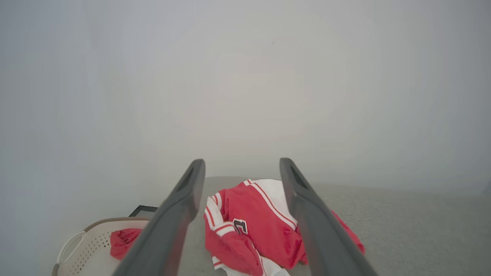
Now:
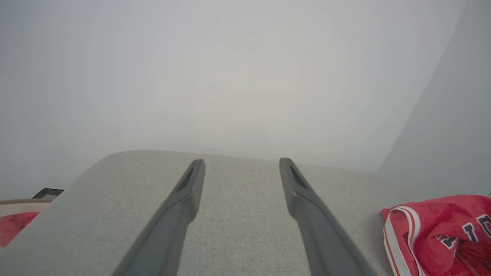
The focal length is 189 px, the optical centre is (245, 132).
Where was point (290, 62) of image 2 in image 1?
[363, 77]
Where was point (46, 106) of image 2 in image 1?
[142, 138]
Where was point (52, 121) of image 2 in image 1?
[147, 150]
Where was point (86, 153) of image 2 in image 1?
[172, 175]
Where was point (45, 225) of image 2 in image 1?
hidden
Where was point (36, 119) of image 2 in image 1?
[135, 149]
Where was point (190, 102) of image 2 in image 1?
[258, 128]
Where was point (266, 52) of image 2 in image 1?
[334, 71]
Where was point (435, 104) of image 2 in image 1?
out of view
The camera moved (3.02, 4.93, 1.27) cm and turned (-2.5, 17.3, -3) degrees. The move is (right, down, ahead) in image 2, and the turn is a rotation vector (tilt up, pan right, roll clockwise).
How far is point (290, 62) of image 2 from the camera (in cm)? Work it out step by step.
Same point in image 1: (363, 77)
Lens distortion: small
Without the rotation = (363, 77) rotated by (2.5, -17.3, 3) degrees = (298, 80)
Disparity in y = 80 − 62 = 18 px
Pixels from centre = 80 − 132 = -52 px
Depth = (focal length × move down − pixels from centre × move ahead) ÷ disparity = (189 × 4.93 − (-52) × 1.27) ÷ 18 = (931.77 − (-66.04)) ÷ 18 = 997.81 ÷ 18 = 55.4 cm
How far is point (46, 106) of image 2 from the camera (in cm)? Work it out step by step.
Same point in image 1: (142, 138)
Lens distortion: too large to triangulate
Depth ≈ 53.2 cm
